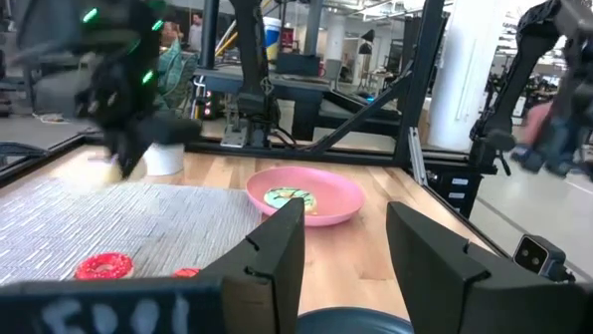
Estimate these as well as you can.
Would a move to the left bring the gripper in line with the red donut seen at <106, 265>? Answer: Yep
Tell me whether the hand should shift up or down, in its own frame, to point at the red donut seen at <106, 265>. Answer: In the end effector's frame, the vertical direction toward the red donut seen at <106, 265> is down.
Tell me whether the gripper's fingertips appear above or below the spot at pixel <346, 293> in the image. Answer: In the image, the gripper's fingertips are above the spot at pixel <346, 293>.
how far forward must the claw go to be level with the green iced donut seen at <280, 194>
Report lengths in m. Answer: About 0.384 m along the axis.
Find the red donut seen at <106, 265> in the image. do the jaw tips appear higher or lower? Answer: The jaw tips are higher in the image.
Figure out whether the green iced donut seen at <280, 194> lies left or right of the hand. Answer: Hmm, left.
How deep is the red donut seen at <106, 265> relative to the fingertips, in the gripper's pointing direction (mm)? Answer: Something like 169 mm.
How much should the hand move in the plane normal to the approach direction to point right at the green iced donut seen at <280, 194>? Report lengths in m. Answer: Go 0.079 m to the left and 0.184 m down.
